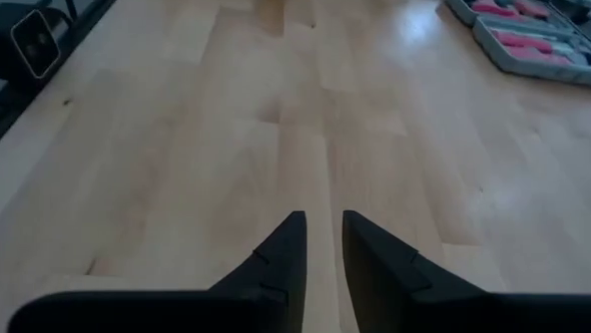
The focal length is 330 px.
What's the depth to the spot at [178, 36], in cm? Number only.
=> 35.9
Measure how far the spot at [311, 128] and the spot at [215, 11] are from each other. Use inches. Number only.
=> 8.9
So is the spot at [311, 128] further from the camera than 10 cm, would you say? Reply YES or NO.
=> YES
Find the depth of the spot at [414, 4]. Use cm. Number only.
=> 55.5
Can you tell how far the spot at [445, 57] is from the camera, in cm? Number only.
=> 45.2
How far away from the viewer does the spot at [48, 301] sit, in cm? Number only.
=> 3.4
